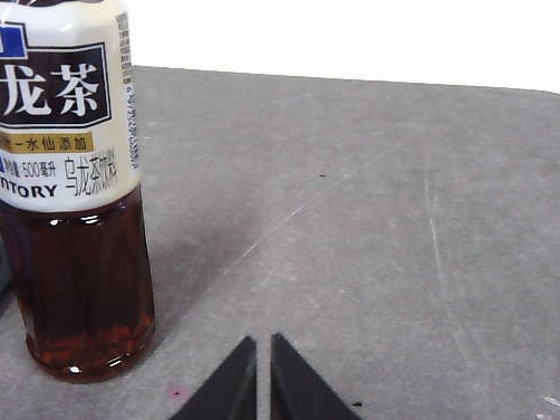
Question: How distant is the spot at (x=209, y=231) from the spot at (x=373, y=132) in inches? Format: JSON
Answer: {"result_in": 9.9}

Question: How far away from the viewer does the spot at (x=138, y=27) sit in inches? Format: JSON
Answer: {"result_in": 25.9}

Question: Please give distance of the spot at (x=32, y=156) from the spot at (x=84, y=104). (in inches) Format: JSON
Answer: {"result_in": 1.1}

